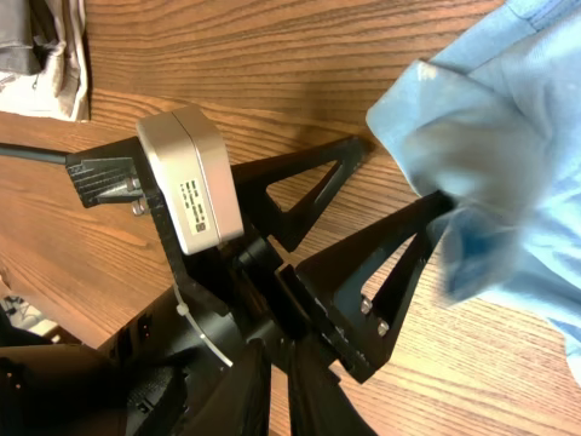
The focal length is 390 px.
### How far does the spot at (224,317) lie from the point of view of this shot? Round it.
Somewhere near 17 cm.

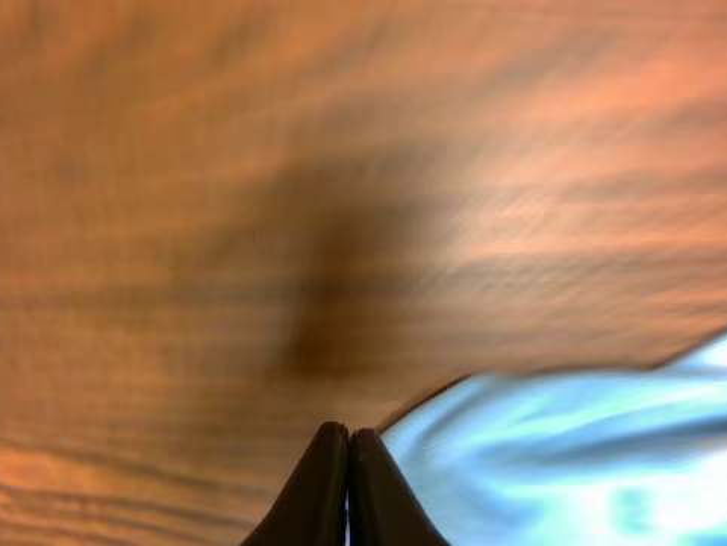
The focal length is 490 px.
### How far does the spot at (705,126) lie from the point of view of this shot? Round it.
Somewhere near 12 cm.

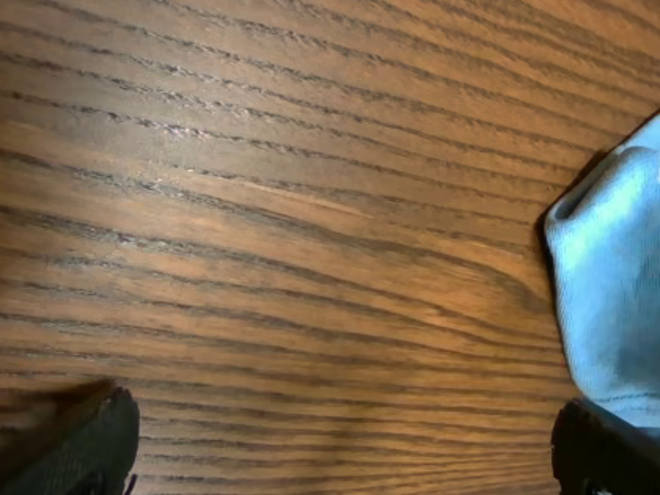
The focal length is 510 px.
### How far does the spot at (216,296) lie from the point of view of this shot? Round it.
Somewhere near 11 cm.

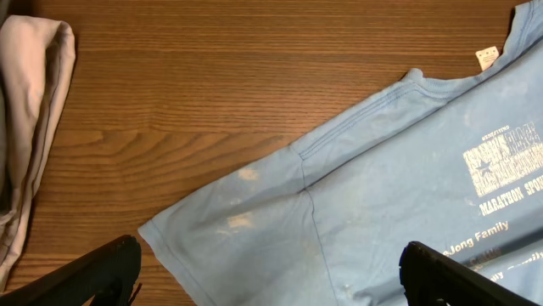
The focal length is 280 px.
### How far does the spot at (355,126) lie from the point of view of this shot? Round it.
Somewhere near 29 cm.

